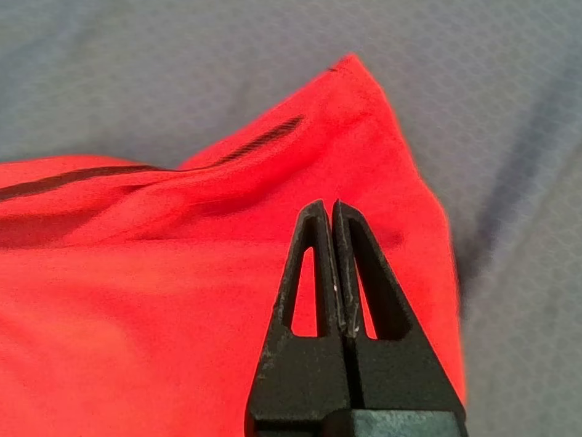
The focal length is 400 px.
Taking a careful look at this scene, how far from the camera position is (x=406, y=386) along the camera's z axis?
7.7 cm

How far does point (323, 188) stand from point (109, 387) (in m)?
0.128

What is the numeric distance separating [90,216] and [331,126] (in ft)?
0.394

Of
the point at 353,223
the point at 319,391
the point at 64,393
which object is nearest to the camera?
the point at 319,391

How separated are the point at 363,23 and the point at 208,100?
88mm

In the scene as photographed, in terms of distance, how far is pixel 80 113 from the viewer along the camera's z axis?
0.645 ft

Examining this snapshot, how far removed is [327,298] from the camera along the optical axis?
0.310ft

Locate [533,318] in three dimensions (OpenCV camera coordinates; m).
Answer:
(0.119, 0.049, 0.192)

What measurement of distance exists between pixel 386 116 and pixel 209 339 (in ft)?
0.436

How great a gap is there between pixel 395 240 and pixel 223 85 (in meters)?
0.115

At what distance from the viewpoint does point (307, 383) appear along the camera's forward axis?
0.253 ft

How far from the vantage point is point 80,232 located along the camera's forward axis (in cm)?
17.4

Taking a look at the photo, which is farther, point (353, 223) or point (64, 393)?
point (64, 393)

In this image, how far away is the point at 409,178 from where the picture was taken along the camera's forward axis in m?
0.184

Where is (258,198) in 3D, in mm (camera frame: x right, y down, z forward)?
(-16, -10, 192)

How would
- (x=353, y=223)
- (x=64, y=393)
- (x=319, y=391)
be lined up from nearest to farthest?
1. (x=319, y=391)
2. (x=353, y=223)
3. (x=64, y=393)

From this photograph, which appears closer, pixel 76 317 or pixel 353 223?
pixel 353 223

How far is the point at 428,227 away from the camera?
0.514 feet

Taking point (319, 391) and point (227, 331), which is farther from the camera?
point (227, 331)

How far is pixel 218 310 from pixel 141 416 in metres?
0.055

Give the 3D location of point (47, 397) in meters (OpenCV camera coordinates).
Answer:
(-0.101, 0.074, 0.164)

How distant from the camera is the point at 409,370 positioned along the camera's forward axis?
8.0cm

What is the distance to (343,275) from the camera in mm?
98
